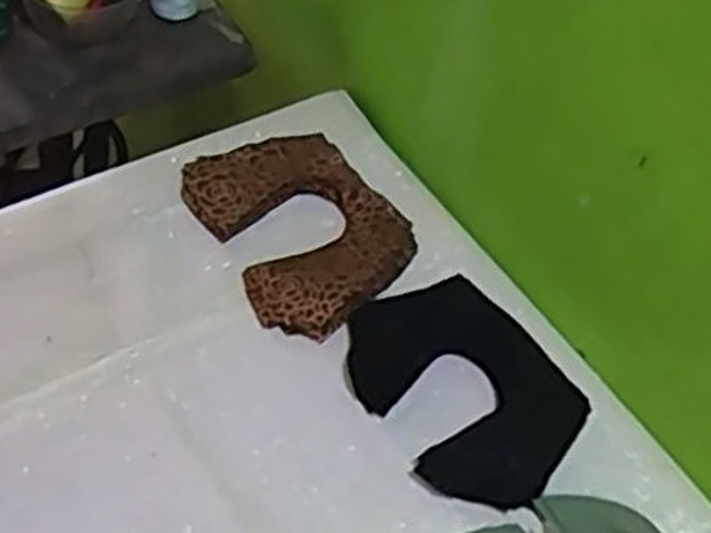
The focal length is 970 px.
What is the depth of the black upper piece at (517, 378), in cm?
66.7
